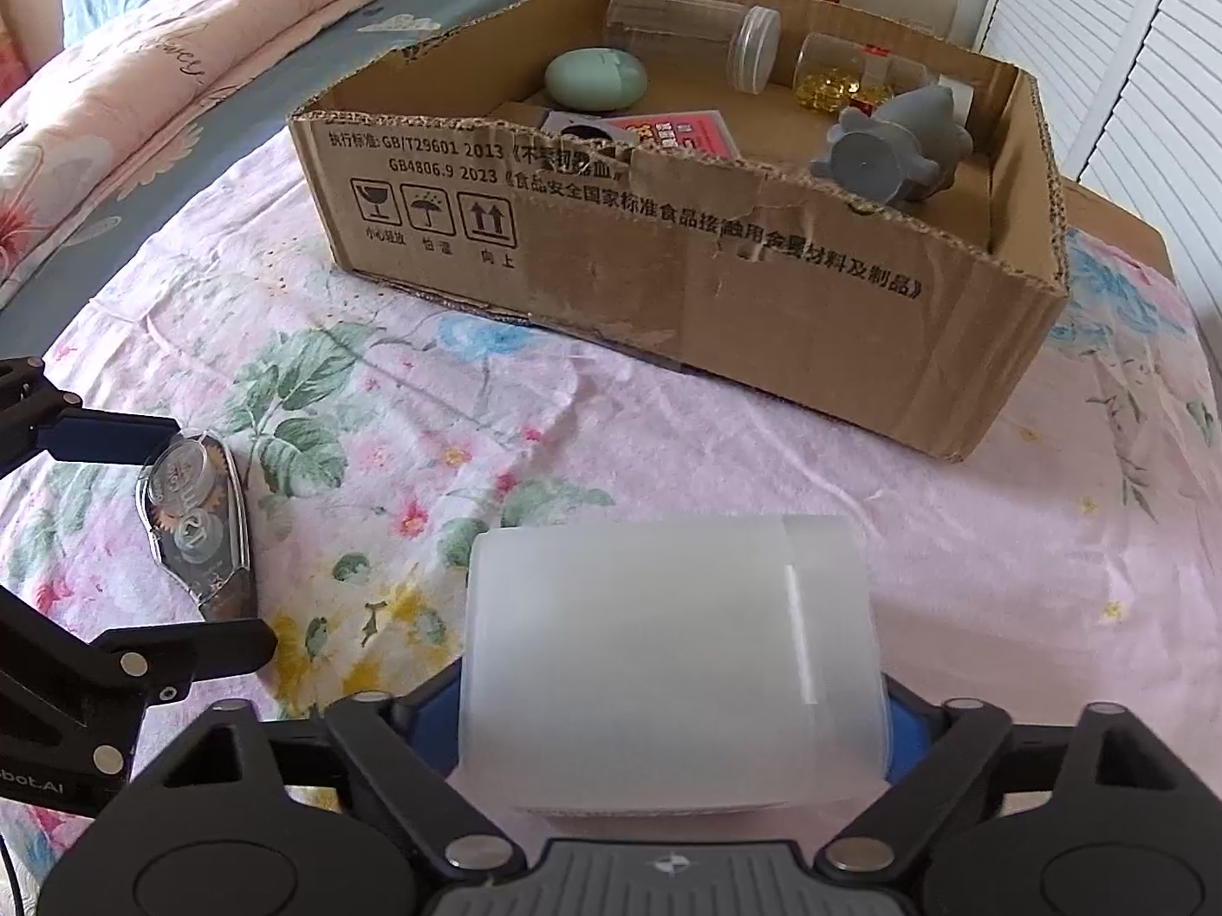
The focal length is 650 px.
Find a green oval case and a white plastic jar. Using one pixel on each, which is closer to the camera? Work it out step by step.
Green oval case: pixel (596, 81), depth ≈ 25.9 cm
White plastic jar: pixel (672, 668), depth ≈ 11.3 cm
Compare the depths: 11.3 < 25.9
Answer: white plastic jar
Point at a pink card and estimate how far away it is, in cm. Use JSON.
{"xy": [685, 131], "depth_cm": 23.8}
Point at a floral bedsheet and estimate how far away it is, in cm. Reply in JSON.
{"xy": [1041, 547], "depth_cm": 18.2}
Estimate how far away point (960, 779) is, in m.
0.067
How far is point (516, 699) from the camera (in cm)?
11.1
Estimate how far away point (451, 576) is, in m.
0.170
